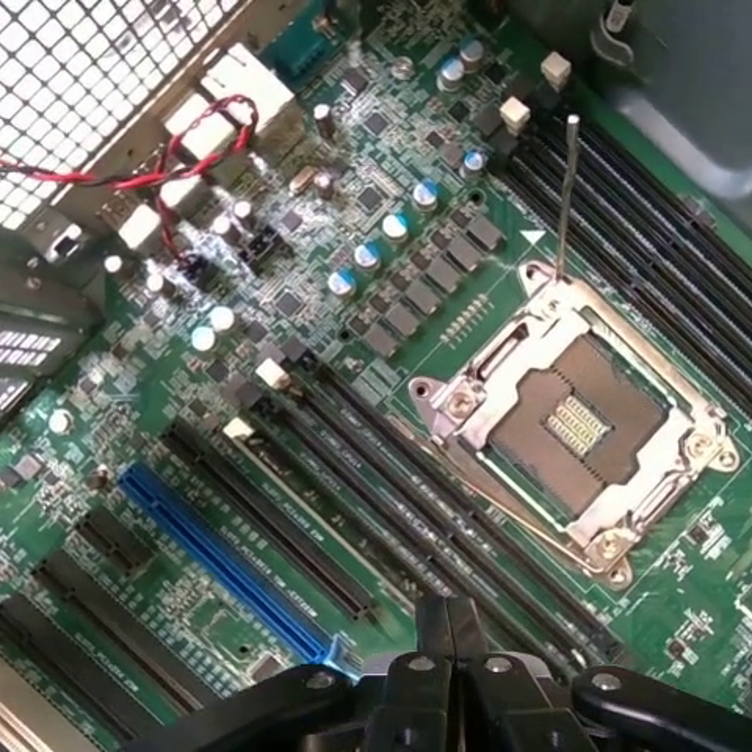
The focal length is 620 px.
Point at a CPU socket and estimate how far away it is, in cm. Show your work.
Position in the image: (569, 422)
Edges: (486, 346), (666, 511)
Size in the image = sqrt((666 - 486)^2 + (511 - 346)^2) = 244 px
Real size ≈ 8.4 cm
Depth = focal length * real size / size in the image = 620 * 8.4 / 244 = 21.3 cm
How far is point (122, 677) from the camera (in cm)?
21.0
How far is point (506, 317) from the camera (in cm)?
21.6
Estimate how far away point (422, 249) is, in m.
0.22
